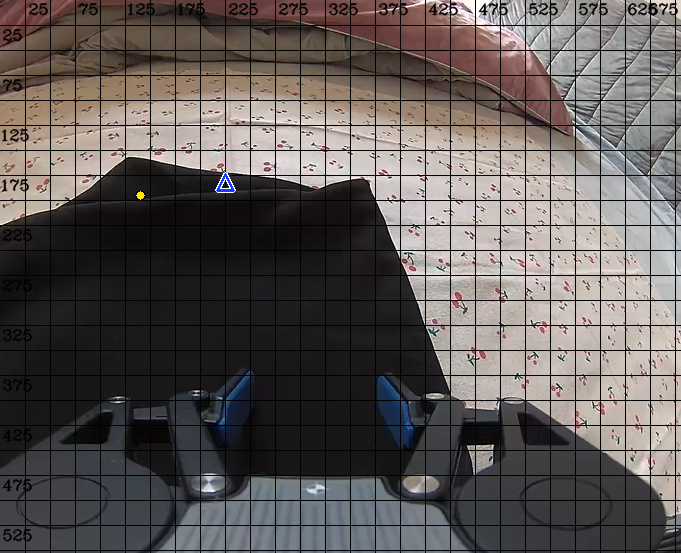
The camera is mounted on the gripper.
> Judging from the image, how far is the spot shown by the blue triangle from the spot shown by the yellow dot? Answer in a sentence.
The spot shown by the yellow dot lies at a distance from the spot shown by the blue triangle of about 56 millimeters.
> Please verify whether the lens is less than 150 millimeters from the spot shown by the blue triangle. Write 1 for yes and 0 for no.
0
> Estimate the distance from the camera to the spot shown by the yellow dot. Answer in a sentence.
From where the picture was taken, the spot shown by the yellow dot is about 193 millimeters away.
